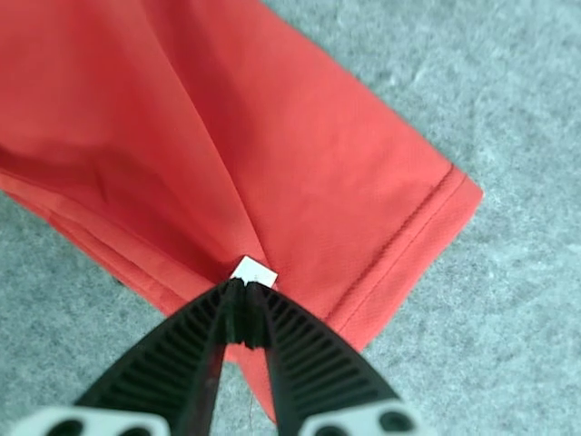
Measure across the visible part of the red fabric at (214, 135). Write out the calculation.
Actual size: about 12.9 cm
Endpoints: (111, 271), (294, 30)
Apparent size = sqrt((294 - 111)^2 + (271 - 30)^2) = 303 px
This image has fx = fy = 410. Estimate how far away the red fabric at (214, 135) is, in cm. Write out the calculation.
Distance = focal length * actual size / apparent size = 410 * 12.9 / 303 = 17.5 cm
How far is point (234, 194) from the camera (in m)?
0.167
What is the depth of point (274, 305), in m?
0.116
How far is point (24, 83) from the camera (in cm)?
15.9
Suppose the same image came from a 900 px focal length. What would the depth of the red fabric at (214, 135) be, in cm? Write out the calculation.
Distance = focal length * actual size / apparent size = 900 * 12.9 / 303 = 38.3 cm
